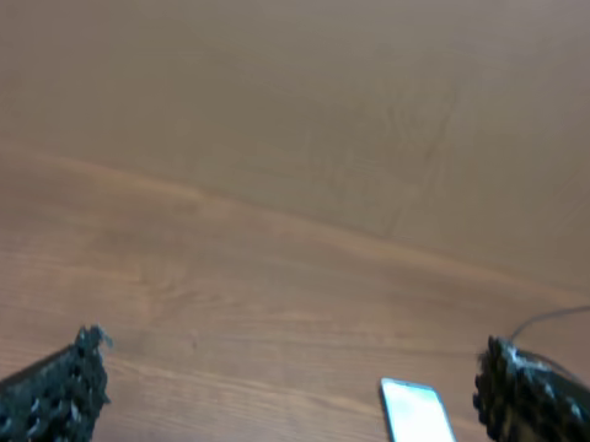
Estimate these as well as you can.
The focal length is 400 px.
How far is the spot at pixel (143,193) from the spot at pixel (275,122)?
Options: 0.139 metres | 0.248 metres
0.248 metres
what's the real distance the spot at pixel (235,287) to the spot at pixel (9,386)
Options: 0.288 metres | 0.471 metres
0.471 metres
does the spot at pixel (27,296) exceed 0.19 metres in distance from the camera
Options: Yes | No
Yes
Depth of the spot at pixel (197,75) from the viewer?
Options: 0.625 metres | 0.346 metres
0.625 metres
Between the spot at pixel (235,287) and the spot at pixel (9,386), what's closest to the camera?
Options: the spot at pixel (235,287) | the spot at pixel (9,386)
the spot at pixel (9,386)
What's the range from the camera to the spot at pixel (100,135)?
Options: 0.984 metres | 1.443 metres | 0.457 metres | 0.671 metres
0.671 metres
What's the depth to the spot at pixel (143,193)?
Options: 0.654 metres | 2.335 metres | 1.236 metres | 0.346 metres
0.654 metres
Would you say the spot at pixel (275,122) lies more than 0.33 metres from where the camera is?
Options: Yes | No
Yes
